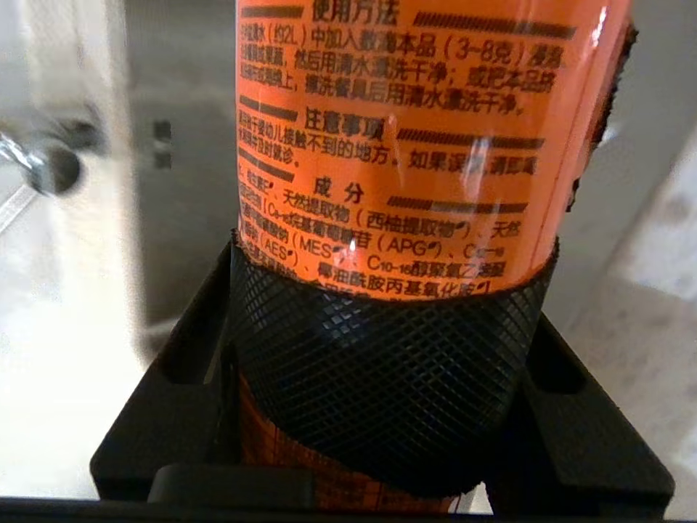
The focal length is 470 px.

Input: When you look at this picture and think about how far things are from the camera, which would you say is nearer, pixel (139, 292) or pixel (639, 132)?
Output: pixel (639, 132)
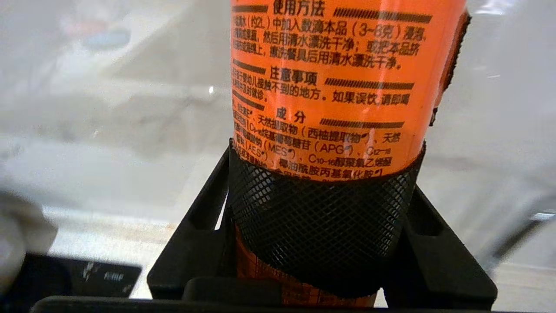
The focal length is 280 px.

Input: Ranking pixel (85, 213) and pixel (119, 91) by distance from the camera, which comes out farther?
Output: pixel (85, 213)
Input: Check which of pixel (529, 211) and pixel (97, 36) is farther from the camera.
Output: pixel (529, 211)
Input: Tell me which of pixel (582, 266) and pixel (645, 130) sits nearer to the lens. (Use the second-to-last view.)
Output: pixel (645, 130)
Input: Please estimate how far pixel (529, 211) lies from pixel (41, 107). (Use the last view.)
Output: roughly 680 millimetres
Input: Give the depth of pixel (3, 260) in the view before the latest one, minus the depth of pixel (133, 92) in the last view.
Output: 154 millimetres
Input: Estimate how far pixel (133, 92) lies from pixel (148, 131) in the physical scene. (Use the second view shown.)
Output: roughly 61 millimetres
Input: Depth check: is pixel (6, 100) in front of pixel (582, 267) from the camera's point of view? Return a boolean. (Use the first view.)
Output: false
